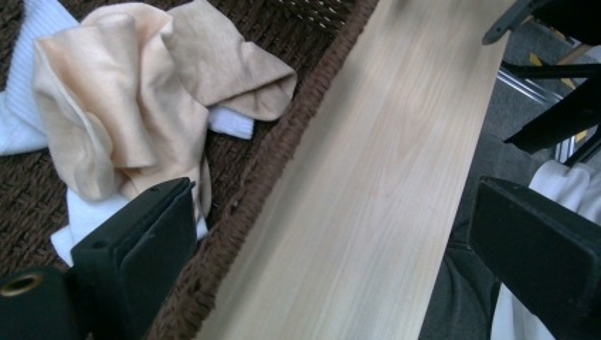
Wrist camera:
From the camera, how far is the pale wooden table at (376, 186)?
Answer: about 0.274m
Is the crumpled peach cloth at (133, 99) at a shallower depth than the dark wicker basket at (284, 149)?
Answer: no
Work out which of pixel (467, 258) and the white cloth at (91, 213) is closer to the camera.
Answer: the white cloth at (91, 213)
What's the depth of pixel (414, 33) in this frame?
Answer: about 0.329m
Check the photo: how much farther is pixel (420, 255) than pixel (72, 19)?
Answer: about 0.067m
